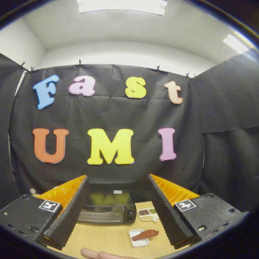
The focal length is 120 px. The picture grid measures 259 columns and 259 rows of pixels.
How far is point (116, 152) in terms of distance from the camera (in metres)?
0.831

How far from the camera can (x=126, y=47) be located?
44.61 inches

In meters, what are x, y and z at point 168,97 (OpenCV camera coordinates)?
(0.374, -0.340, 1.018)

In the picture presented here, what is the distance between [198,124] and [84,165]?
110.3cm

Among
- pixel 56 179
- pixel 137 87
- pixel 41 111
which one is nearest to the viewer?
pixel 56 179

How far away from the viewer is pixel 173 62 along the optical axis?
122.0 cm

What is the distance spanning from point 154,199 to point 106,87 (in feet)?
3.213

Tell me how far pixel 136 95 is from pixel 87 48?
100.3 centimetres

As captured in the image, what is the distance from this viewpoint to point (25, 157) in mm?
618

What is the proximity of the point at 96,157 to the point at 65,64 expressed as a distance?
43.96 inches

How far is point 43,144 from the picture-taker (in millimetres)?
694

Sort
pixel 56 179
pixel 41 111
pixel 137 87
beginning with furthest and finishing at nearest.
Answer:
pixel 137 87
pixel 41 111
pixel 56 179

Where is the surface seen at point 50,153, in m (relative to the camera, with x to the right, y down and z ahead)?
(-0.586, 0.205, 0.698)

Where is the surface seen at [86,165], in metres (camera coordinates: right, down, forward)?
(-0.307, 0.299, 0.753)

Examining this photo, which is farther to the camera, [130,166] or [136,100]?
[136,100]

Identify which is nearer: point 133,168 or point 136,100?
point 133,168

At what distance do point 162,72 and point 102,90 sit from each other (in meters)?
0.722

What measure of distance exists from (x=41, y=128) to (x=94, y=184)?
0.646 metres

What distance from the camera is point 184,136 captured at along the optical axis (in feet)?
3.136

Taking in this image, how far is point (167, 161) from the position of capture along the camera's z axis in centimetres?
87.9

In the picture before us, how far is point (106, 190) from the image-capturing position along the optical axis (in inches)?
28.76

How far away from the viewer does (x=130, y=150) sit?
85.5 cm

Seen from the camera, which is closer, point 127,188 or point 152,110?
point 127,188
